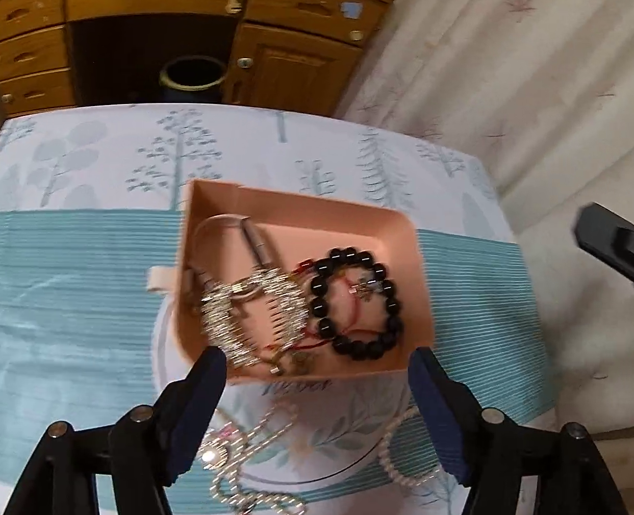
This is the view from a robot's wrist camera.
Operator: Tell me the distance from the viewpoint to point (266, 467).
(A) 3.8 inches
(B) 7.0 inches
Robot: B
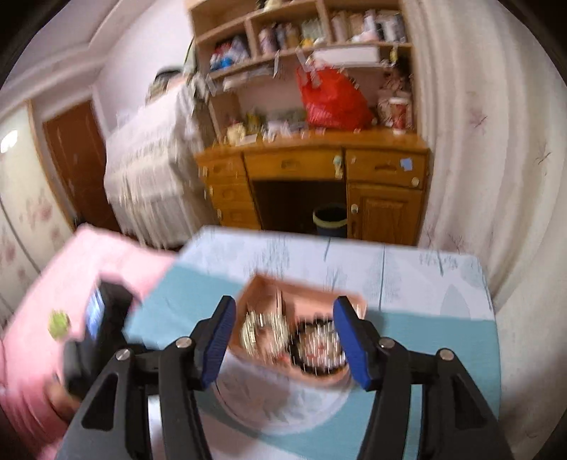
Operator: Tell me the distance from the viewpoint to point (188, 360).
(A) 2.8 inches
(B) 4.1 inches
Robot: A
